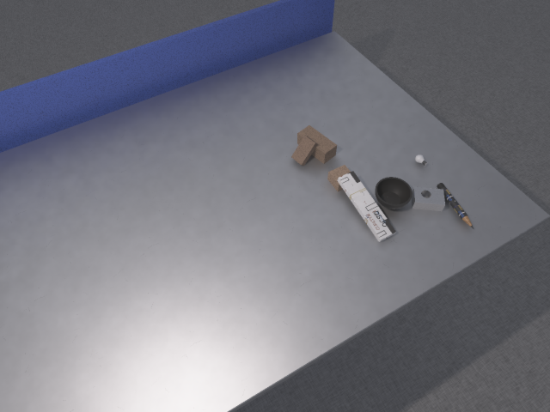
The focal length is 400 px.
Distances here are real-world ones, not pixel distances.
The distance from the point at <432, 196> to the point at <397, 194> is 9 cm.
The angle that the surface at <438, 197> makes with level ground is 0 degrees.
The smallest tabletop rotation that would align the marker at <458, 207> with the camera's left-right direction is 70 degrees.
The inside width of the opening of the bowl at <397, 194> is 8 cm.
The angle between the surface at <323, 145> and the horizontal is 1 degree.
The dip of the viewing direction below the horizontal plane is 55 degrees.
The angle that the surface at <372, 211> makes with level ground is 10 degrees.
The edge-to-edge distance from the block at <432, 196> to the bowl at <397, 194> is 1 cm.
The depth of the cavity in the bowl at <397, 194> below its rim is 4 cm.
